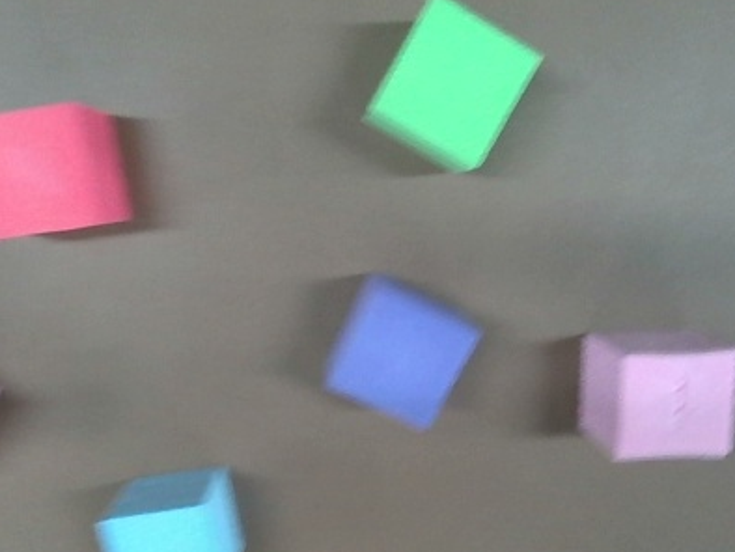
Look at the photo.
Please say whether the green block at pixel (452, 86) appears left or right of the purple block at pixel (655, 388) in the photo.
[1] left
[2] right

[1]

Is the measured width of the blue block at pixel (403, 347) above 0.2 m?
[1] No
[2] Yes

[1]

To get to the blue block at pixel (403, 347), must the pink block at pixel (38, 166) move right or left in the picture?
[1] right
[2] left

[1]

vertically in the picture, does the pink block at pixel (38, 166) go down or up to reach the purple block at pixel (655, 388)?
[1] up
[2] down

[2]

